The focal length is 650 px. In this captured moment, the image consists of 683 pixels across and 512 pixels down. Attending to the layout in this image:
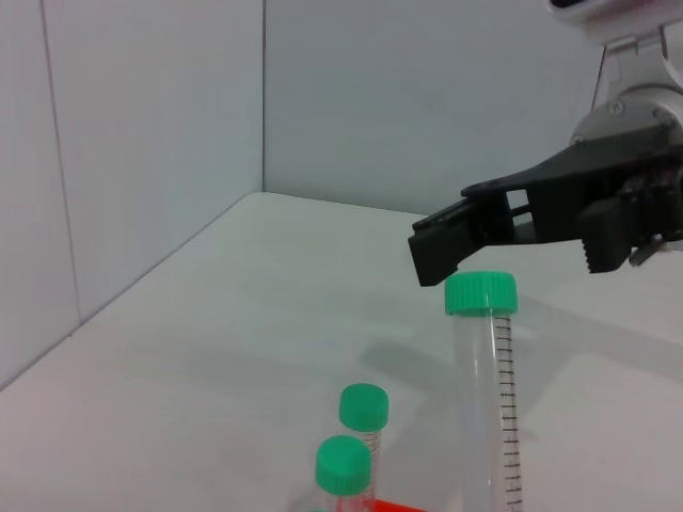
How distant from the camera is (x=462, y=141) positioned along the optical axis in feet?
2.504

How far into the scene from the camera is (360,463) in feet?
0.786

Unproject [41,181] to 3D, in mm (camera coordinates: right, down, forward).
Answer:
(-202, -53, 453)

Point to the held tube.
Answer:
[487, 394]

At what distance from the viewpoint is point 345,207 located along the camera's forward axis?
2.642 ft

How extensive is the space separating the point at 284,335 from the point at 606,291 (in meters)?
0.331

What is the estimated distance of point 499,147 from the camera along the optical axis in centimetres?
75.6

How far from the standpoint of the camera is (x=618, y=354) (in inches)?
21.35

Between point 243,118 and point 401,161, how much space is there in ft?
0.641

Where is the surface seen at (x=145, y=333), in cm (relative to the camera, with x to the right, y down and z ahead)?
(-15.0, 6.0, 52.1)

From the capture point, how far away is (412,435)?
0.434 m

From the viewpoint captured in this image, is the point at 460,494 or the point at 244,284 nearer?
the point at 460,494

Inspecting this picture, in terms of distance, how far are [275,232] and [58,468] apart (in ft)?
1.252

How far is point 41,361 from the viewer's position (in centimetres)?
47.9

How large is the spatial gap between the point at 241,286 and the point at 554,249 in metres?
0.359

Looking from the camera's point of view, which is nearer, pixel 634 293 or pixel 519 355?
pixel 519 355

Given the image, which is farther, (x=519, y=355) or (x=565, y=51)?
(x=565, y=51)

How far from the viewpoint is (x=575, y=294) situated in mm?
635
